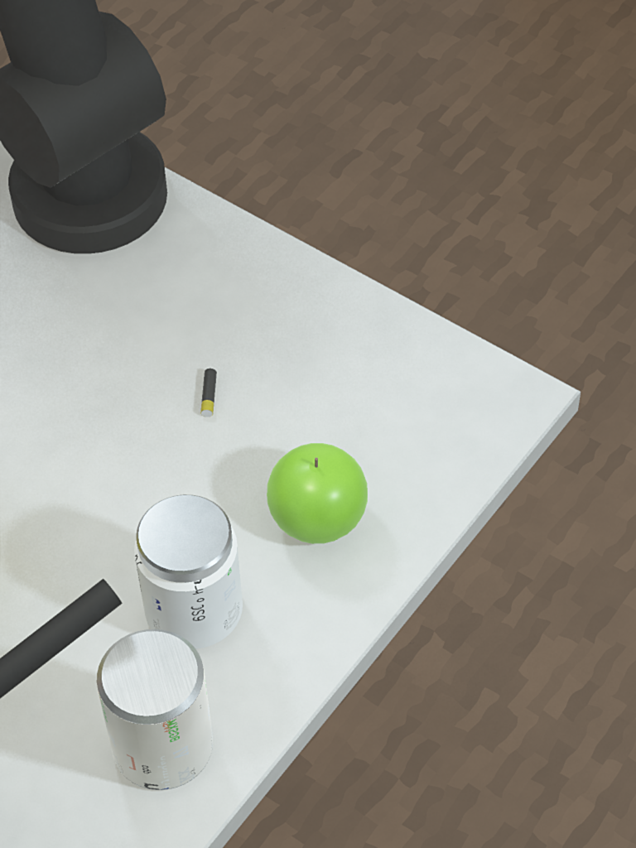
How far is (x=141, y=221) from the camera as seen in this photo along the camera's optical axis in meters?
1.66

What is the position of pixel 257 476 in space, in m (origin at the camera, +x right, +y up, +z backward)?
(-0.049, -0.043, -1.521)

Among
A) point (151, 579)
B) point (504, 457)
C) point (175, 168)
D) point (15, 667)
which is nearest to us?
point (15, 667)

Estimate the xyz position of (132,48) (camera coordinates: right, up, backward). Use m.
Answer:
(-0.156, 0.316, -1.578)

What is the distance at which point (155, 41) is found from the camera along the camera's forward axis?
2.71 m

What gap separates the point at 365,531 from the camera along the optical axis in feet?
4.88

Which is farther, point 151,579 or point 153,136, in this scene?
point 153,136

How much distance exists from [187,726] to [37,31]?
0.59 metres

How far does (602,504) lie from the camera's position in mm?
2221

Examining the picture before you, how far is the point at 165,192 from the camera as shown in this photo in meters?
1.69

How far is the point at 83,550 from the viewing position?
4.860 feet

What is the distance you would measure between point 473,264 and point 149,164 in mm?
844

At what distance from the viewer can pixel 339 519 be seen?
1.44 meters

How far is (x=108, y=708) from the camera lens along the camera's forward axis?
1280mm

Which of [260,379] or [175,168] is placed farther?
[175,168]

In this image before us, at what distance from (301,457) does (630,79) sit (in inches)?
54.64

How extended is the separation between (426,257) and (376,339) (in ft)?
2.86
